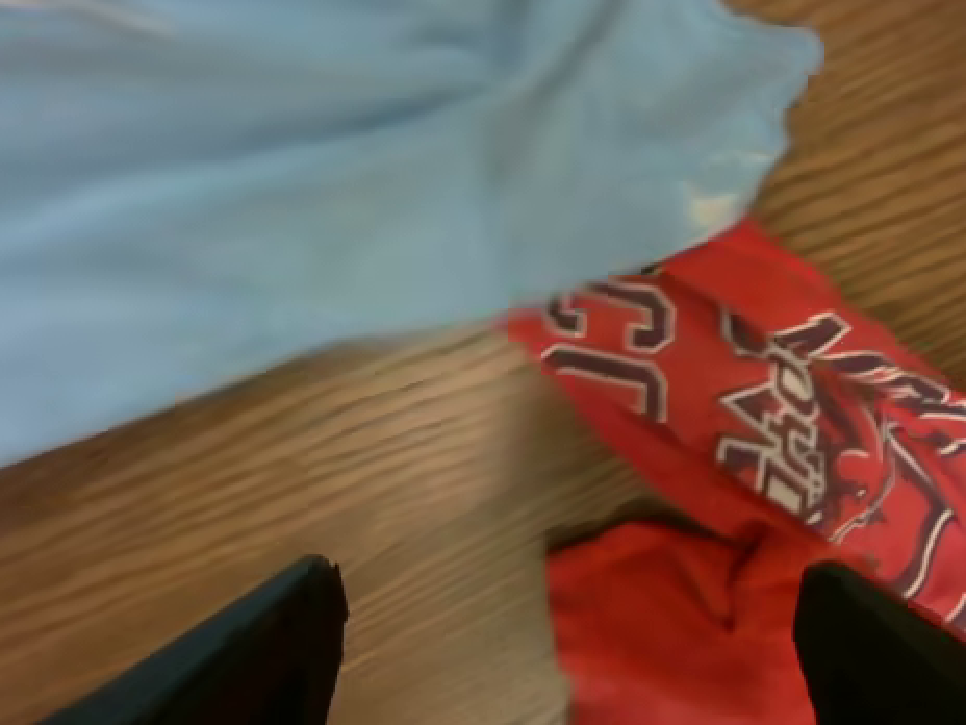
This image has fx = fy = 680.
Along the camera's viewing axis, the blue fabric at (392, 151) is 26.4 cm out.
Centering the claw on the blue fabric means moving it 7.0 cm left and 3.1 cm up.
